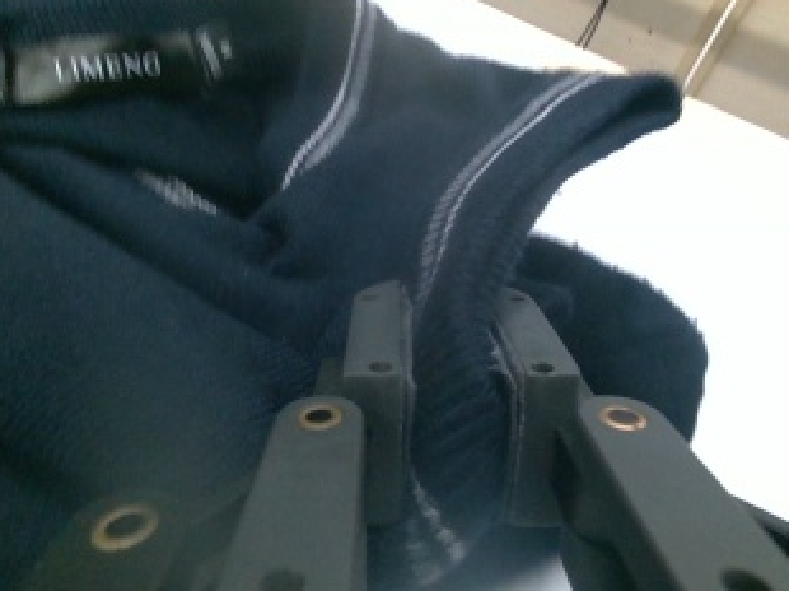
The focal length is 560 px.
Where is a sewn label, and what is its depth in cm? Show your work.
Pixel: (67, 70)
Edges: (5, 75), (235, 54)
Span in the image = √((235 − 5)² + (75 − 54)²) = 231 px
Real span ≈ 7.0 cm
Depth = focal length × real span ÷ span in the image = 560 × 7.0 ÷ 231 = 17.0 cm
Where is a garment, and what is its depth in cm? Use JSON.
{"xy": [123, 238], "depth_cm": 13.9}
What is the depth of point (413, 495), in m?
0.08
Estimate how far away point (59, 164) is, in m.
0.16
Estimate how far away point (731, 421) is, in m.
0.19
